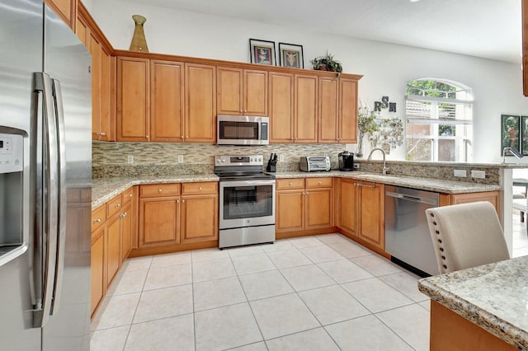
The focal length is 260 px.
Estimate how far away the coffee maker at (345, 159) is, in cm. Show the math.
Opposite edges: (346, 151), (346, 171)
True size ≈ 32.1 cm
Size in pixels = 171 - 151 = 20 px
Depth = focal length × true size / size in pixels = 260 × 32.1 / 20 = 417.3 cm
